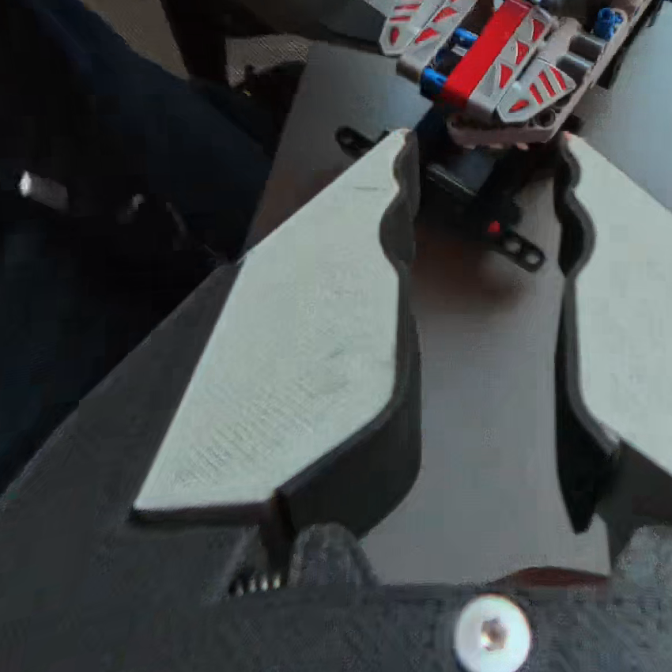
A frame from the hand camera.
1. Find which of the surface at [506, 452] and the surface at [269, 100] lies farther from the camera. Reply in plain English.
It would be the surface at [269, 100].
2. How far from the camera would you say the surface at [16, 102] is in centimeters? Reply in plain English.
25.9 centimeters from the camera.
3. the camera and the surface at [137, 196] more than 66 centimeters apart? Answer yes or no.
No
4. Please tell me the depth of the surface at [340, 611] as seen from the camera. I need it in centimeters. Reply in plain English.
It's 5.8 centimeters away.
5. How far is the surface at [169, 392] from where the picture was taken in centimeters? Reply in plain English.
Roughly 8.4 centimeters.
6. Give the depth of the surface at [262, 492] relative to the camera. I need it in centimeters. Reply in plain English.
It's 7.2 centimeters away.
